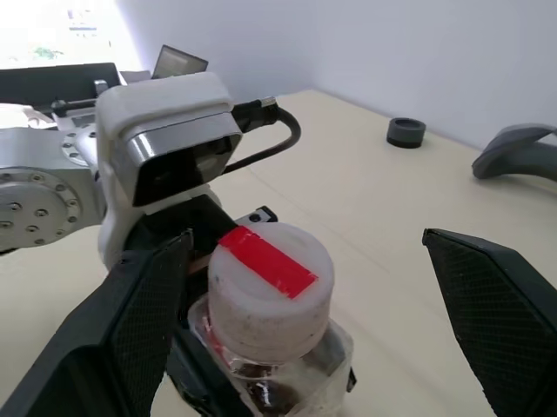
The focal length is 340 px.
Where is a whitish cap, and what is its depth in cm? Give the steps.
Location: (270, 282)
Edges: (209, 293), (331, 293)
Size in pixels = 331 − 209 = 122 px
True size ≈ 3.7 cm
Depth = focal length × true size / size in pixels = 340 × 3.7 / 122 = 10.3 cm
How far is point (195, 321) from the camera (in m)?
0.125
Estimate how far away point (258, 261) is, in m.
0.106
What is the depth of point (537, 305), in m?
0.062
